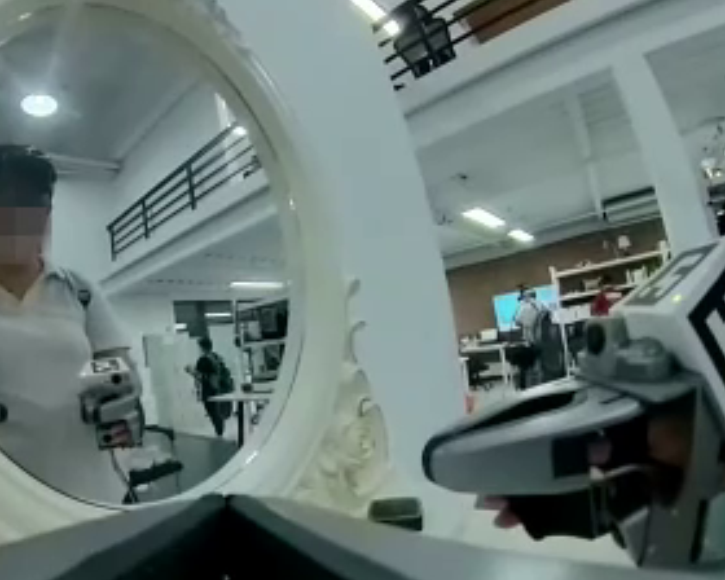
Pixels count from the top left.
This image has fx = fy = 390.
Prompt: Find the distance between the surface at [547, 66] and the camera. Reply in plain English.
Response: From the viewpoint of this photo, the surface at [547, 66] is 2.46m away.

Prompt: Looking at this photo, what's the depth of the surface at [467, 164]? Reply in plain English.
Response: The camera is separated from the surface at [467, 164] by 3.64m.

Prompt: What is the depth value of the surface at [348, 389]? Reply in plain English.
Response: By my estimate, the surface at [348, 389] is 0.53m from the camera.

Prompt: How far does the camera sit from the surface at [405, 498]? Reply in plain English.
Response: Relative to the camera, the surface at [405, 498] sits at a depth of 0.50m.

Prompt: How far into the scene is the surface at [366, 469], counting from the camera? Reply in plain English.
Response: Along the camera's viewing axis, the surface at [366, 469] is 0.53m out.

